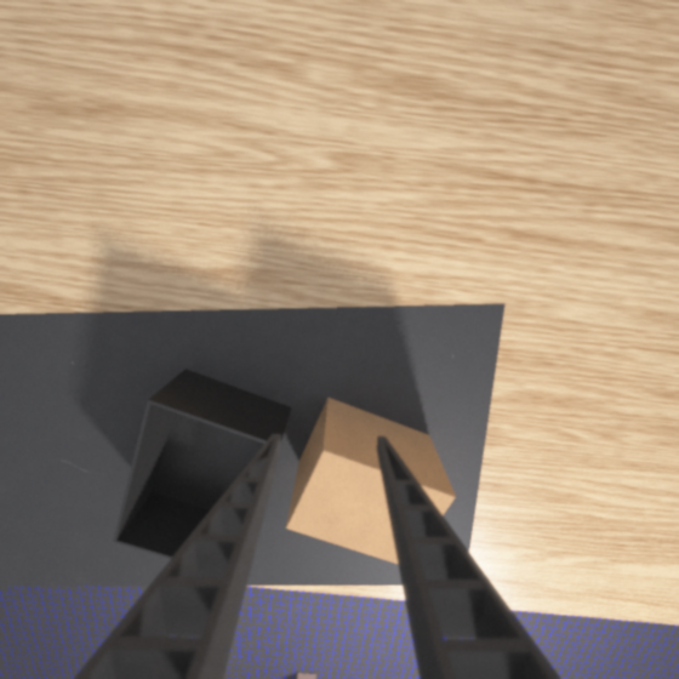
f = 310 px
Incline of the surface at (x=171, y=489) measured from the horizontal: 0 deg
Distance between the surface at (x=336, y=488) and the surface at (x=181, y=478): 201mm
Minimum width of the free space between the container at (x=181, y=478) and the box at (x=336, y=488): 30mm
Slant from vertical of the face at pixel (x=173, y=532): 0 deg
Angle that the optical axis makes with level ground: 72 deg
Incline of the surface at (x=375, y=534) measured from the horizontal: 0 deg
